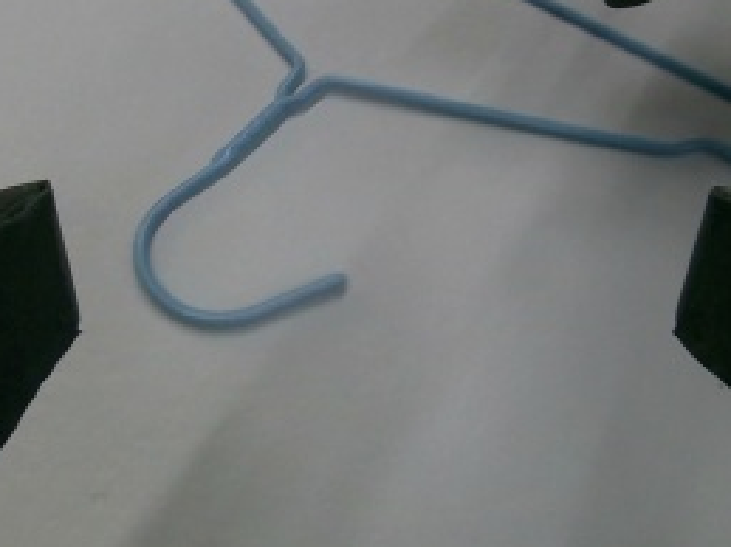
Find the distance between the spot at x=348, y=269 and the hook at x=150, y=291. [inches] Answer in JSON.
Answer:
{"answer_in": 2.2}
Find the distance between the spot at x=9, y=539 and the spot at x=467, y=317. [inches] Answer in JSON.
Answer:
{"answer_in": 5.0}
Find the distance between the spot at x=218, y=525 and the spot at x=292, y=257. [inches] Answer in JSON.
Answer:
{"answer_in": 3.0}
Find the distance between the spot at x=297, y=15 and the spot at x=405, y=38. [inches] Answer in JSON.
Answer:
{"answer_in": 1.7}
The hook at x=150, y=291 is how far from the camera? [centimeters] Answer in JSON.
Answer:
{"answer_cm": 16.5}
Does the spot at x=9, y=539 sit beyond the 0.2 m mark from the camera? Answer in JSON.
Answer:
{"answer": false}
